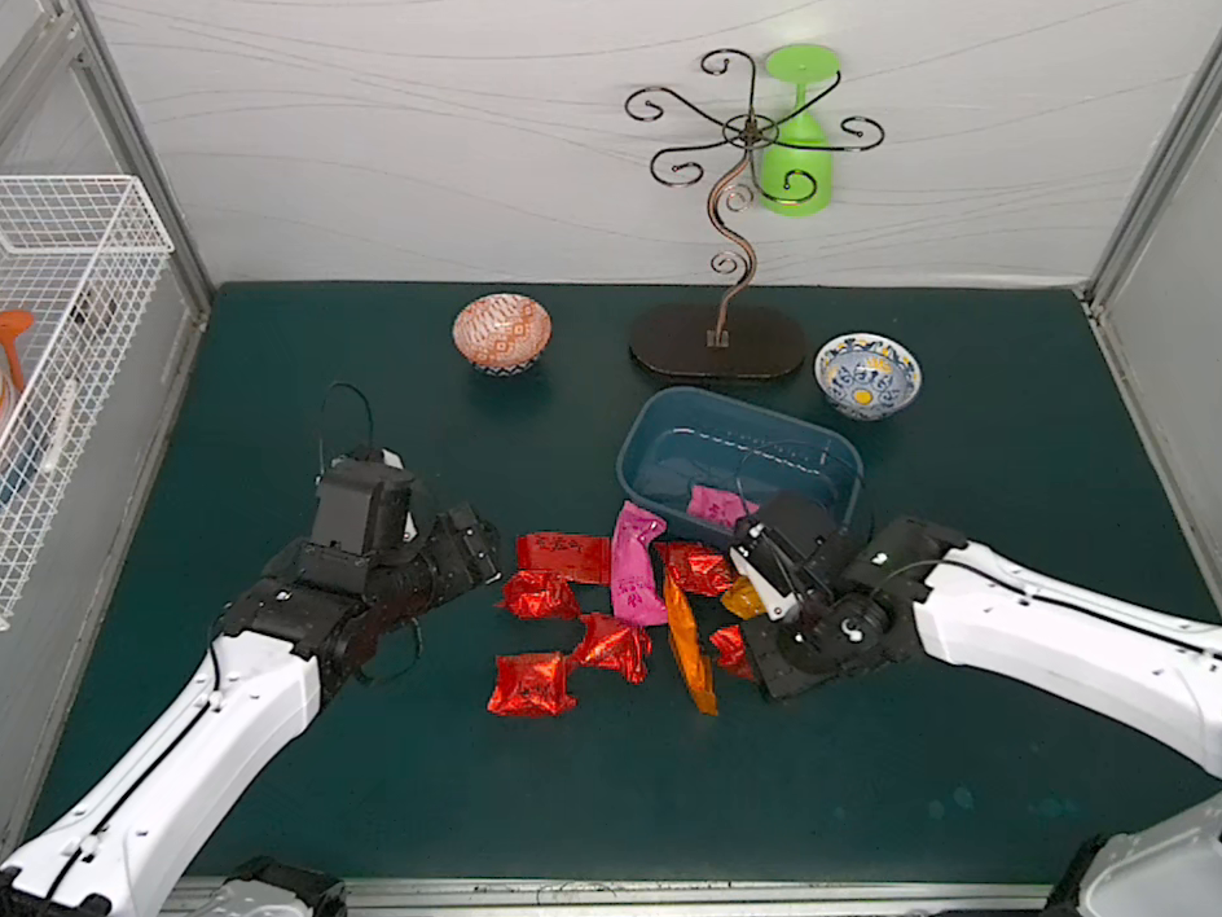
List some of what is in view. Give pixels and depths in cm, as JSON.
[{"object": "orange and blue patterned bowl", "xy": [501, 332], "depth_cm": 117.7}, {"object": "blue yellow patterned small bowl", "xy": [875, 376], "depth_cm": 113.5}, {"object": "orange spoon in basket", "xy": [11, 324], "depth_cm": 76.0}, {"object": "copper mug tree stand", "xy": [716, 341], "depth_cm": 117.1}]
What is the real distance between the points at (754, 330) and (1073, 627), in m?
0.680
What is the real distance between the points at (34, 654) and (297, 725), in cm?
51.6
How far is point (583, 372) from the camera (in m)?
1.163
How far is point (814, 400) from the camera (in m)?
1.100
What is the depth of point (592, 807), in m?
0.852
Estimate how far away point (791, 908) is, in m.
0.784
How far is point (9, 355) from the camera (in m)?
0.742
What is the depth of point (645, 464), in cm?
105.4
